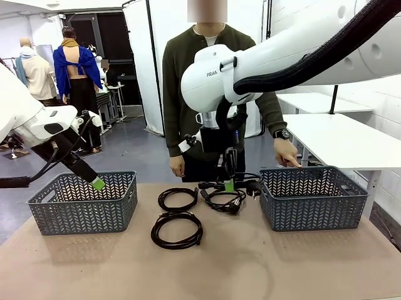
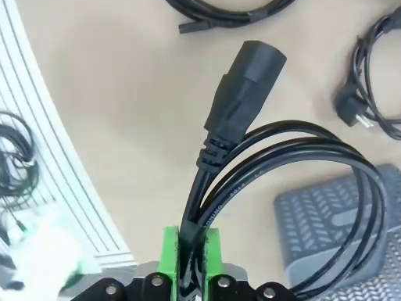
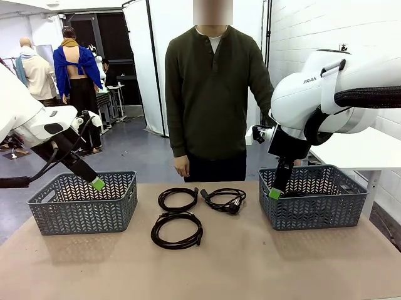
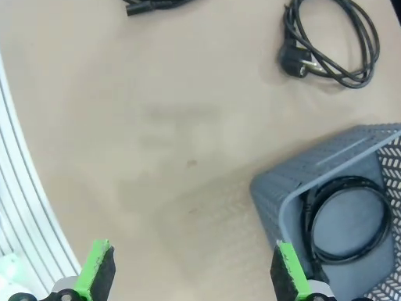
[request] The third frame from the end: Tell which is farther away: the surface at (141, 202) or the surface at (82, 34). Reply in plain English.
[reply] That would be the surface at (141, 202).
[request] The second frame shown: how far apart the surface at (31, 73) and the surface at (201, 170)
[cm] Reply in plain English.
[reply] Approximately 48.3 cm.
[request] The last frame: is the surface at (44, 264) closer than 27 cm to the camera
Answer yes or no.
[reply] No.
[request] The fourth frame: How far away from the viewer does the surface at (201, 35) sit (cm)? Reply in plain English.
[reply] It's roughly 33.1 cm from the lens.
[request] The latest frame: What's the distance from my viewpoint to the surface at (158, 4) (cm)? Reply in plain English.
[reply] Depth: 31.0 cm.
